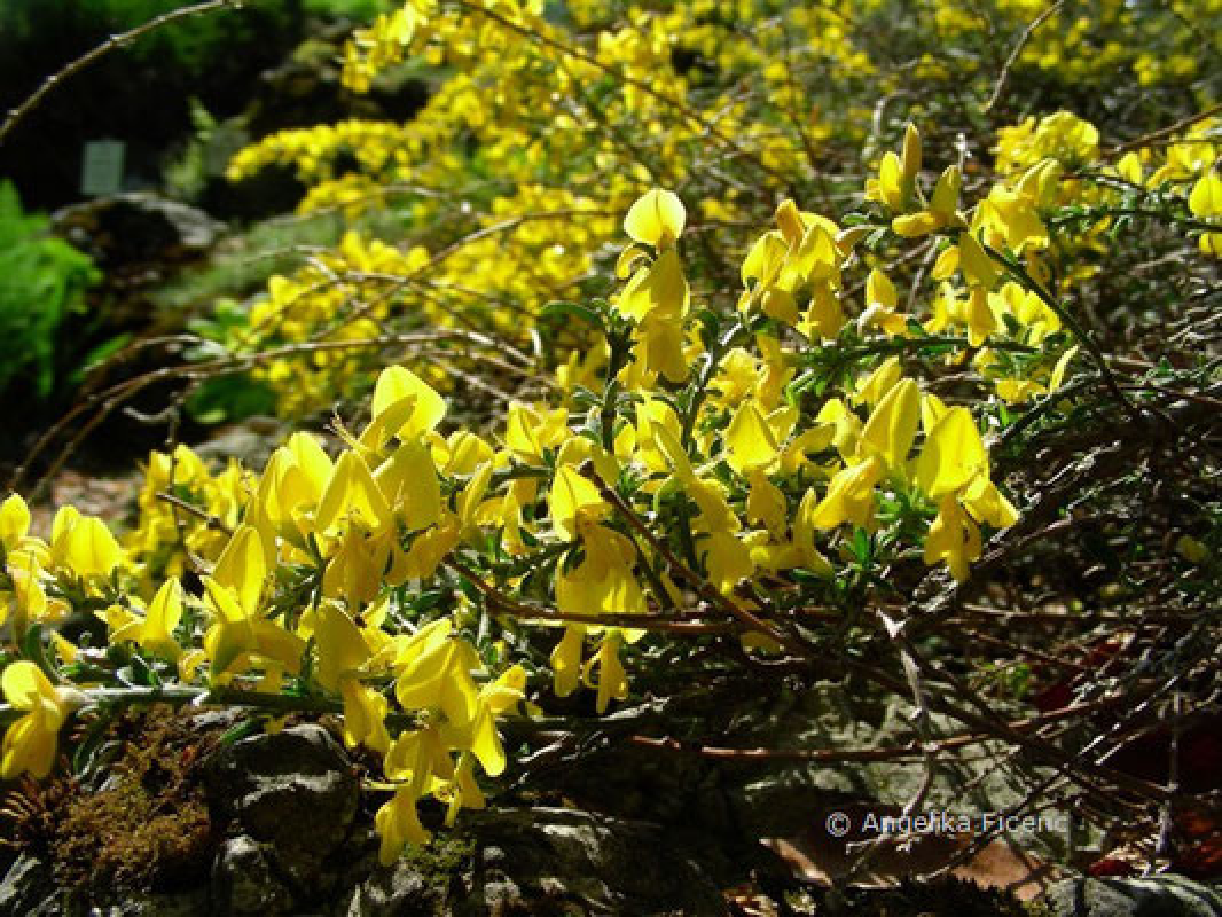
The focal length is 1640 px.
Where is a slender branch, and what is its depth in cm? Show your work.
Location: (686, 569)
Opposite edges: (581, 473), (805, 654)
Size in pixels = √((805 − 581)² + (654 − 473)²) = 288 px
Actual size ≈ 4.0 cm
Distance from the camera = focal length × actual size / size in pixels = 1640 × 4.0 / 288 = 22.8 cm
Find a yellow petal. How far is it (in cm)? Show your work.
Location: (893, 425)
Opposite edges: (881, 457), (911, 381)
Size in pixels = √((911 − 881)² + (457 − 381)²) = 82 px
Actual size ≈ 1.1 cm
Distance from the camera = focal length × actual size / size in pixels = 1640 × 1.1 / 82 = 22.0 cm
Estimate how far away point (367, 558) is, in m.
0.22
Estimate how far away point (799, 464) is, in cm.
23.8
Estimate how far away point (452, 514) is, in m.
0.23
